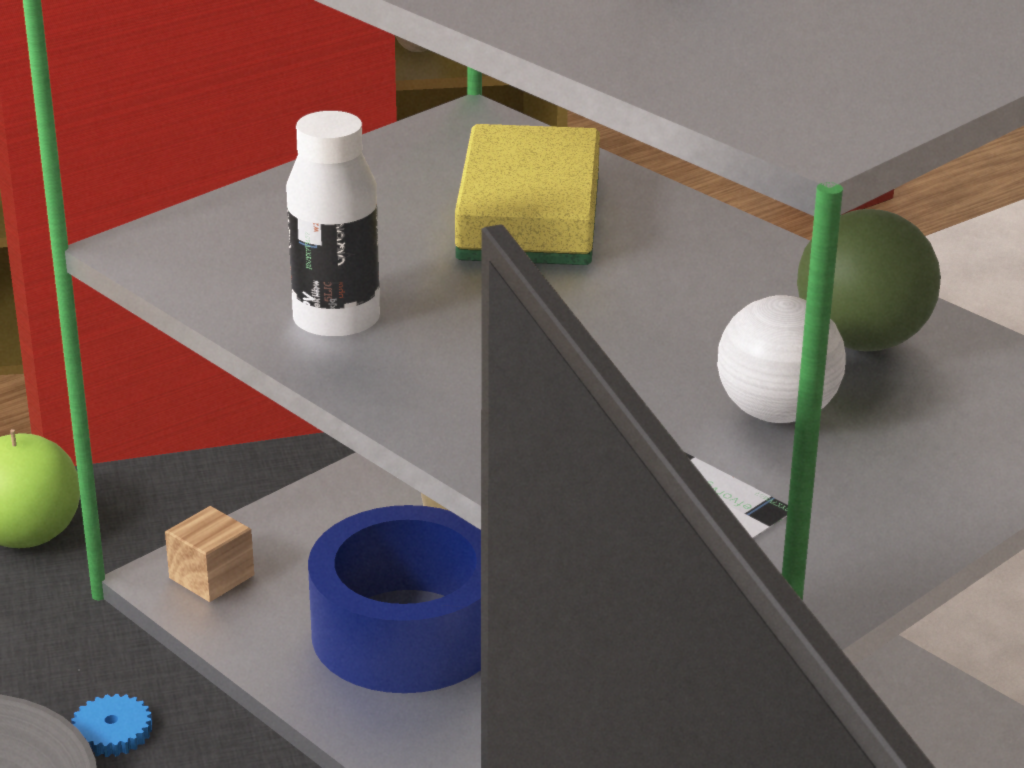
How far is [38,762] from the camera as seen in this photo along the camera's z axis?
1.093 meters

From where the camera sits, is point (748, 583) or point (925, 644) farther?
point (925, 644)

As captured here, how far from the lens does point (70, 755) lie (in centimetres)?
108.6

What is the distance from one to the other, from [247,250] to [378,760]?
0.268 meters

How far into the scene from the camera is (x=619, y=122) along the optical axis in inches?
30.24

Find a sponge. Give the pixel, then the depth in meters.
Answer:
[530, 191], 1.108 meters

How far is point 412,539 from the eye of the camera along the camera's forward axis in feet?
3.925

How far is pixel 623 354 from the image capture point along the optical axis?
1.025 m

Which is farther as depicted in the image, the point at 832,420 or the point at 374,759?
the point at 374,759

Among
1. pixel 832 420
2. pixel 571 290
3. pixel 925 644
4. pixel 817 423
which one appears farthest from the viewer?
pixel 925 644

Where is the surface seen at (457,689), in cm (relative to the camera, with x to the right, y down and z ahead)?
(-2.9, 16.1, 114.1)

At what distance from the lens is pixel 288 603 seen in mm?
1203

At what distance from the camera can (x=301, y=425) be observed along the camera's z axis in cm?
274.7

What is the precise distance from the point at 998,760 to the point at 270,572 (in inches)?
16.27

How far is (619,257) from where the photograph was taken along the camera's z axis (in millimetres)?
1108

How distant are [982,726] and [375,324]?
37.8 cm

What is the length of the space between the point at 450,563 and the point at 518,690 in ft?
1.315

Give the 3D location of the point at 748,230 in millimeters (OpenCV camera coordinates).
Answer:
(124, -80, 1135)

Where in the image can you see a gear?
(114, 724)
